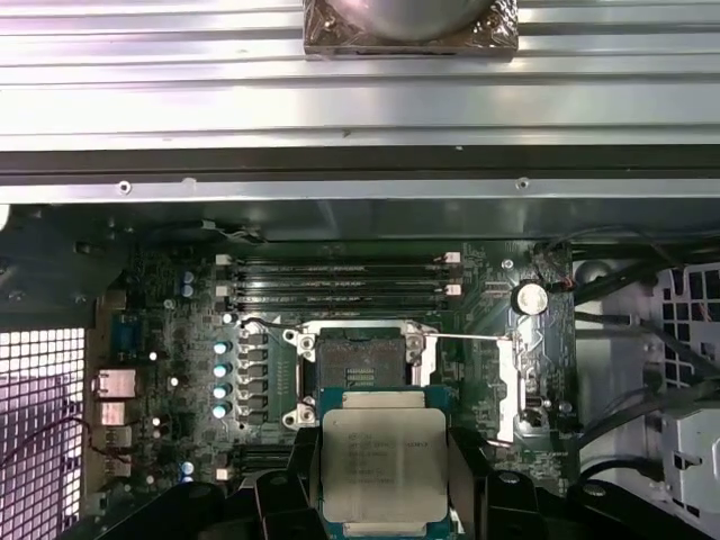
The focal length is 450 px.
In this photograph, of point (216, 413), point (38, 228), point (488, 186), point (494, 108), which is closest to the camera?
point (488, 186)

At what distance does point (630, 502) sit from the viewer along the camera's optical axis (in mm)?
101

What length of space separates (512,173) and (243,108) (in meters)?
0.247

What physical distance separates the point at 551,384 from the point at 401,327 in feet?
0.349

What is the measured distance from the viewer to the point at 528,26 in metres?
0.336

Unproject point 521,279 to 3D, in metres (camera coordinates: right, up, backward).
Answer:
(0.110, -0.003, -0.299)

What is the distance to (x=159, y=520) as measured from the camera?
3.77 inches

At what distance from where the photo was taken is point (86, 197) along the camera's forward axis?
0.155 metres

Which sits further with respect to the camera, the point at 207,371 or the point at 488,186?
the point at 207,371

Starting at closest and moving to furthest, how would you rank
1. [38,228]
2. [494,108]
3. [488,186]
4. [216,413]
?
1. [488,186]
2. [38,228]
3. [216,413]
4. [494,108]

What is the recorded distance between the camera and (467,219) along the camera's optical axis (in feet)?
0.789

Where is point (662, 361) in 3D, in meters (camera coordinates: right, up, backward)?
(0.208, -0.059, -0.301)

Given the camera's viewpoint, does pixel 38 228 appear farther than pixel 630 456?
No

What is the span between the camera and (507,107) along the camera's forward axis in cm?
33.1

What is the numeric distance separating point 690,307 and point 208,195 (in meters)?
0.290

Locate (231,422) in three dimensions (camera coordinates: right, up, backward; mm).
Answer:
(-84, -98, -295)

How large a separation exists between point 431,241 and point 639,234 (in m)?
0.125

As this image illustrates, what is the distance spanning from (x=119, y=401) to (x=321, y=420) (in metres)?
0.177

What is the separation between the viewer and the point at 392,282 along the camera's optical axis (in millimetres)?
298

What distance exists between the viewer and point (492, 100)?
332mm

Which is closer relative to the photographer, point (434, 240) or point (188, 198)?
point (188, 198)

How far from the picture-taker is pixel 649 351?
30.6 centimetres

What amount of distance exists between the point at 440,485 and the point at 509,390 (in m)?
0.114
